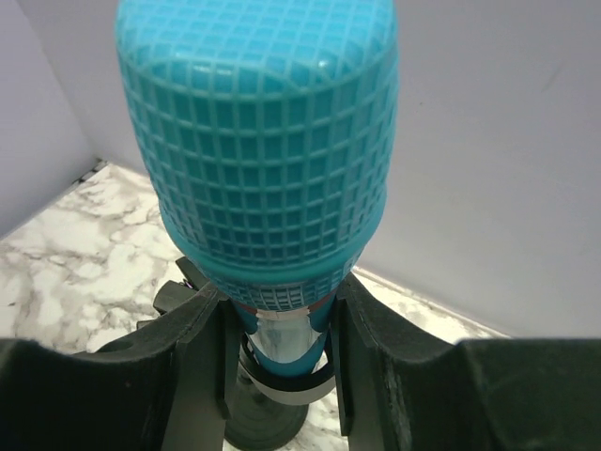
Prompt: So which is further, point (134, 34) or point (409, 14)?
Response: point (409, 14)

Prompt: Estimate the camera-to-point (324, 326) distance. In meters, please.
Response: 0.123

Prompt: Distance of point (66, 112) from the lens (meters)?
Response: 0.627

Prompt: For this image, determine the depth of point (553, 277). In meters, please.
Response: 0.404

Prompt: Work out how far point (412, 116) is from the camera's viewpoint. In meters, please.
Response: 0.356

